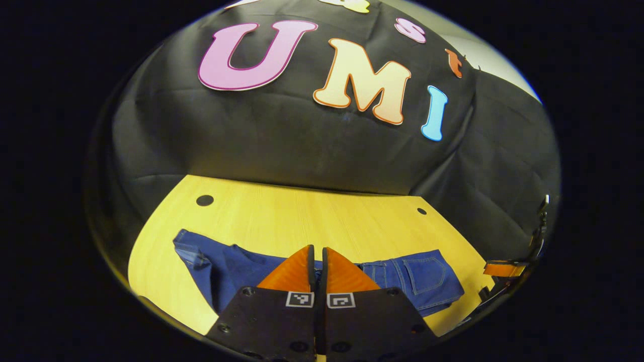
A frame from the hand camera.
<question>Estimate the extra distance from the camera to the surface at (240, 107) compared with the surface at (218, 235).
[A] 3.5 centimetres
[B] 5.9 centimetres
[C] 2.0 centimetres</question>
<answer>B</answer>
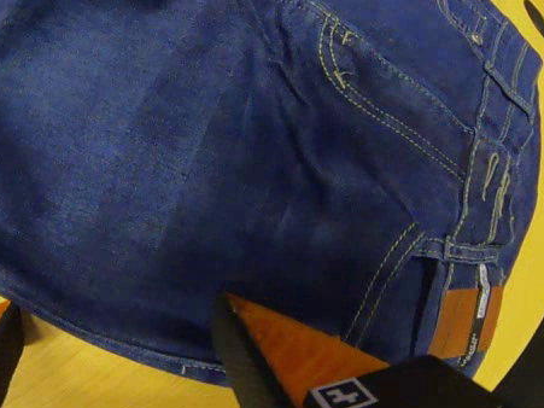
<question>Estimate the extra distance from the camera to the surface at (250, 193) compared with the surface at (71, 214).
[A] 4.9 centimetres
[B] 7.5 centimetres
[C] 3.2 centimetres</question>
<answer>C</answer>
